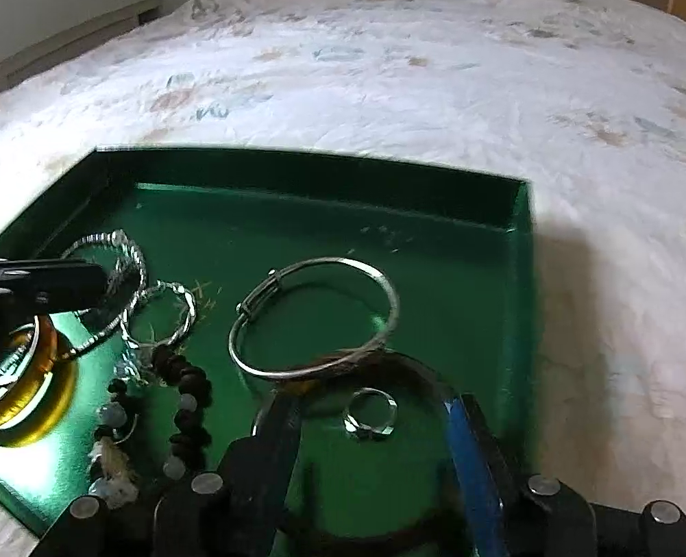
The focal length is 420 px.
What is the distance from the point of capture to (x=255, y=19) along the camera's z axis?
0.90 metres

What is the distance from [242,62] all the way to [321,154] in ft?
1.33

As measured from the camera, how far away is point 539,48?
22.91 inches

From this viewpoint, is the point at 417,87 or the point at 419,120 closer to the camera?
the point at 419,120

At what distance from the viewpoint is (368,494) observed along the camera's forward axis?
0.408 ft

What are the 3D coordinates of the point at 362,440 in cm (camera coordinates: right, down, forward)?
(0.6, 5.6, 14.0)

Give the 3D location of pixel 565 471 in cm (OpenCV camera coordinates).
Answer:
(7.6, 6.6, 12.0)

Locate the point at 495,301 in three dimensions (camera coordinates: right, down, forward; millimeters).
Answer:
(69, 10, 183)

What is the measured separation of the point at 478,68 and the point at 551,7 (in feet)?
2.42

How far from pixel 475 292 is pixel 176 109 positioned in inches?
14.63

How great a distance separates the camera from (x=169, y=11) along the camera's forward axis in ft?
5.50

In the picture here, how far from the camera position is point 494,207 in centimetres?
21.3

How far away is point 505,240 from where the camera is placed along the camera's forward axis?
0.21 m

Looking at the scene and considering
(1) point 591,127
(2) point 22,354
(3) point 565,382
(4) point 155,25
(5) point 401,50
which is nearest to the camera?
(3) point 565,382

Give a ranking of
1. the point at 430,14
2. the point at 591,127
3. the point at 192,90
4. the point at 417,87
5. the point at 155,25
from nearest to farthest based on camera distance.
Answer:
the point at 591,127
the point at 417,87
the point at 192,90
the point at 430,14
the point at 155,25

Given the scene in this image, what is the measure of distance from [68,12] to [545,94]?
1.78 metres

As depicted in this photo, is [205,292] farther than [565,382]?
Yes

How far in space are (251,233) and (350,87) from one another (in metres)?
0.25

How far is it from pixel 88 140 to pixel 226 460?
42.7 centimetres

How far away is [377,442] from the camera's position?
0.455ft

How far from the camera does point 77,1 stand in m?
1.20

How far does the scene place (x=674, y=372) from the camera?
0.14 meters

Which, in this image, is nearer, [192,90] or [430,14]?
[192,90]
